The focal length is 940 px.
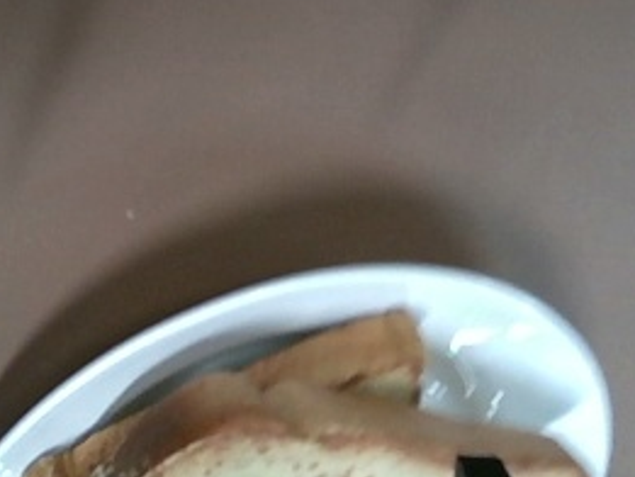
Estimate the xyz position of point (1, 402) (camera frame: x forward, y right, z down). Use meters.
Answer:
(0.270, -0.091, 0.047)

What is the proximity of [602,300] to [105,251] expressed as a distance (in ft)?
0.579

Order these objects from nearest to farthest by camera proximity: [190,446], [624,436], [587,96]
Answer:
[190,446] < [587,96] < [624,436]

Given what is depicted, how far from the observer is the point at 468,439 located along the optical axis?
0.885ft

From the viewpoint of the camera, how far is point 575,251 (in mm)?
320

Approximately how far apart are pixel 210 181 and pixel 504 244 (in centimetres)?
10.4

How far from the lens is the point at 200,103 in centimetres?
24.1

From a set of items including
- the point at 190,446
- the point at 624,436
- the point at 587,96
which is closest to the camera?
the point at 190,446

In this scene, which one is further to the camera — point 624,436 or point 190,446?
point 624,436

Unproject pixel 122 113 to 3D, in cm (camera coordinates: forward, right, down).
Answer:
(23.5, -4.9, -3.2)

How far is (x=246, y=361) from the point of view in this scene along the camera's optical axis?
26.8 centimetres

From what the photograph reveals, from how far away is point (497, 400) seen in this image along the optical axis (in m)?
0.310

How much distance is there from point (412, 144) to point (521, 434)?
9.0 centimetres

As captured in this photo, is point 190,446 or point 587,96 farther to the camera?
point 587,96

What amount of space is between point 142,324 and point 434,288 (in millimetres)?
84

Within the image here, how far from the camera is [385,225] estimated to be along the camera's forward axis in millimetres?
284

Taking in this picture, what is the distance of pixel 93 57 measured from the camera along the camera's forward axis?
223 millimetres

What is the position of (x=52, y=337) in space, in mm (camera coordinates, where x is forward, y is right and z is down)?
(264, -75, 27)

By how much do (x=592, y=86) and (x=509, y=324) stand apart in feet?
0.246

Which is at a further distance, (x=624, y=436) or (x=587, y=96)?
(x=624, y=436)

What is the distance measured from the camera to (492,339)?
0.954ft

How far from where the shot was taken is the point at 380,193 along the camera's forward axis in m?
0.278
